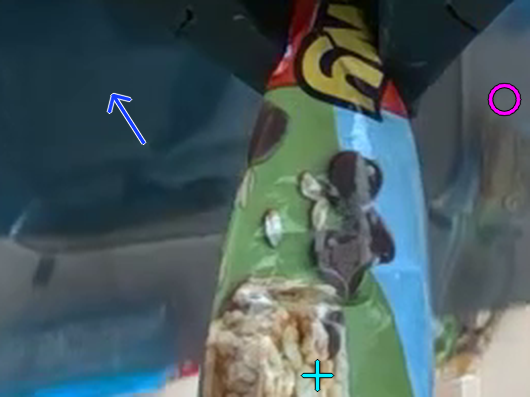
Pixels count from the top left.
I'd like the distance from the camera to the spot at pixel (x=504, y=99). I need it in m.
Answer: Roughly 0.242 m.
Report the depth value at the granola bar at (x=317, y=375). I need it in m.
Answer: Roughly 0.076 m.
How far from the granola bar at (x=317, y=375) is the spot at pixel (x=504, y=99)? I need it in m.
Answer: Roughly 0.196 m.
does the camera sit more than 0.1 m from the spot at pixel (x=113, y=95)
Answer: Yes.
